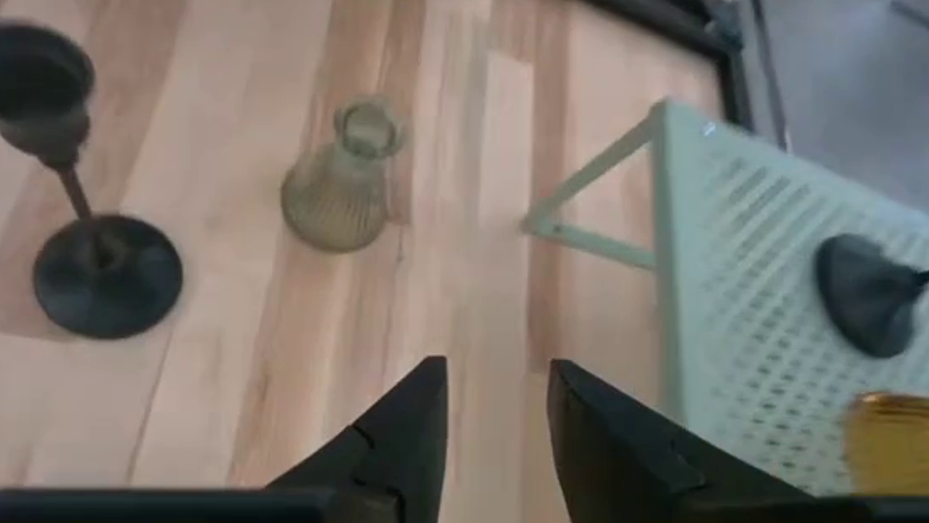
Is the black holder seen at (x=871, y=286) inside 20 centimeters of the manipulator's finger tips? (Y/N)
N

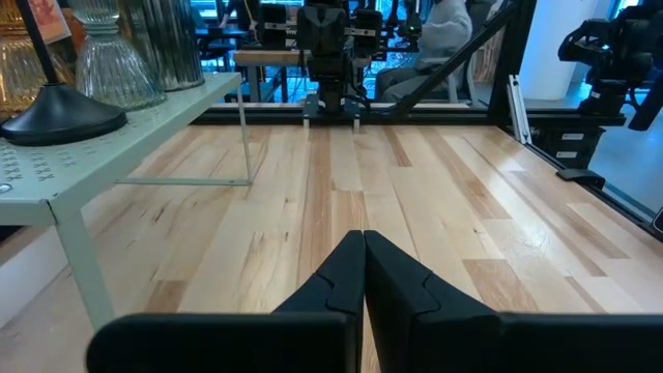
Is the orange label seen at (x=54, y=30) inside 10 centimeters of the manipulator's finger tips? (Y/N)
N

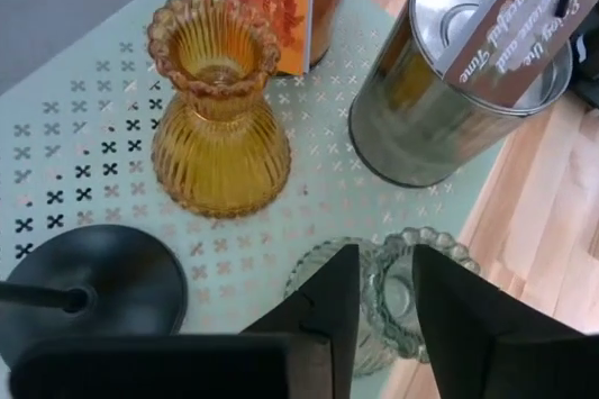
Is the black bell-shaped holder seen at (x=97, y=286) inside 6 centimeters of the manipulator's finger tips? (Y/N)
N

